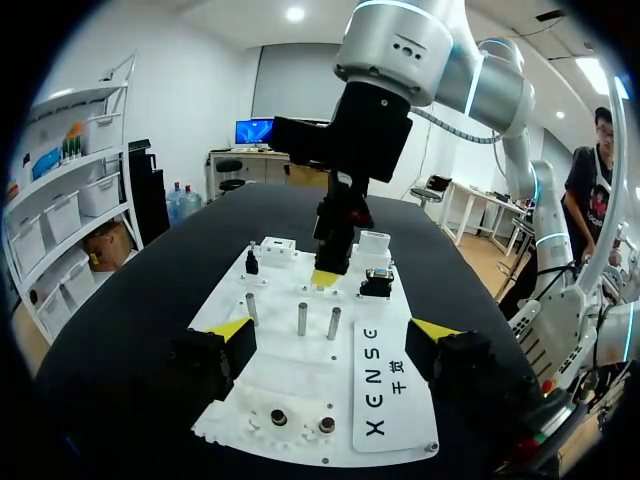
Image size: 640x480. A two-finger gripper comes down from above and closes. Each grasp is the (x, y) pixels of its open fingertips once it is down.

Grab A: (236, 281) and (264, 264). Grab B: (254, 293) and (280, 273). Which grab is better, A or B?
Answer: A

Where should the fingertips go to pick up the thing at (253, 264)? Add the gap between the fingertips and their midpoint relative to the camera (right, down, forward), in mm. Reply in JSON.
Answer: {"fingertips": [[239, 270], [267, 274]], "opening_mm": 40, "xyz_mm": [-101, 38, 264]}

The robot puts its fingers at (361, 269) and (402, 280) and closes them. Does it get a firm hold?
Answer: No

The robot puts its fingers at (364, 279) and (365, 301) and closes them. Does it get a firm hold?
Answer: Yes

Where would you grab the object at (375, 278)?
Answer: [[351, 285], [398, 296]]

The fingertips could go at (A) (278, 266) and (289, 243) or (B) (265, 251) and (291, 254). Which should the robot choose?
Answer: A

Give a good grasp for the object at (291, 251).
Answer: [[255, 249], [301, 255]]

